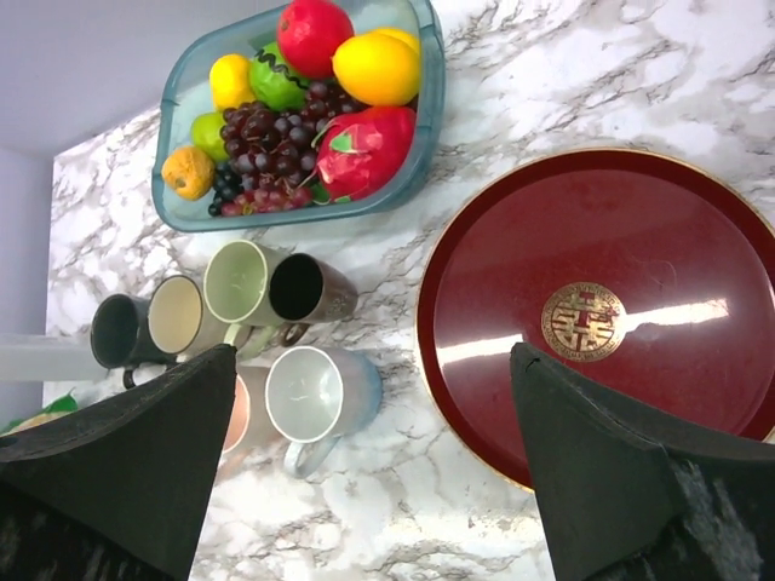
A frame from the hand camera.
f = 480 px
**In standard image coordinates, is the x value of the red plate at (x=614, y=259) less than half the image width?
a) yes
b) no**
b) no

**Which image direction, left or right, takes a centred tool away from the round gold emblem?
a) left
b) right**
a) left

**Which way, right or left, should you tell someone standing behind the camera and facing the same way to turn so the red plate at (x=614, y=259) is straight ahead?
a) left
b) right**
b) right

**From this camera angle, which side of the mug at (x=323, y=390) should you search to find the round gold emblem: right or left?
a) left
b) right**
b) right

